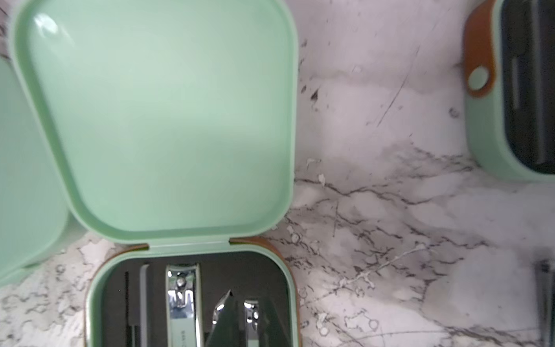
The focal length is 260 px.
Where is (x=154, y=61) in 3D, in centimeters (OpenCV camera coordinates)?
(-4.6, -3.9, 9.2)

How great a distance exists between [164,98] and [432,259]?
17.1 centimetres

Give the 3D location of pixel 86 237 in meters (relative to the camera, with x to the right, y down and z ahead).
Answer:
(-0.113, 0.035, 0.145)

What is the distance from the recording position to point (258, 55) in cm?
9.8

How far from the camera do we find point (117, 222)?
0.117 metres

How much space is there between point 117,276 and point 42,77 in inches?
3.81

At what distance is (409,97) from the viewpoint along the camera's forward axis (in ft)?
0.575

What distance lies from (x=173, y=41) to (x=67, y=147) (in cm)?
6.0

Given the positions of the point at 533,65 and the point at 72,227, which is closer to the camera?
the point at 72,227

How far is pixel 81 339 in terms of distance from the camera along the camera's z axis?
145 millimetres

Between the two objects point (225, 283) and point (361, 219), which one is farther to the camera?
point (361, 219)

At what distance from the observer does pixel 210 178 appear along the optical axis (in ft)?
0.373

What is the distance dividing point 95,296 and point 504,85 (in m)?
0.249

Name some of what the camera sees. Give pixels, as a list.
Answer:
- small clipper (253, 345)

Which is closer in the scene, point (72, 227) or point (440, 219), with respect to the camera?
point (72, 227)

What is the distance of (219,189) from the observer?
0.387 feet

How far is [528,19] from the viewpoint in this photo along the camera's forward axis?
16.4 centimetres

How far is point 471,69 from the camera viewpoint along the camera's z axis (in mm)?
171
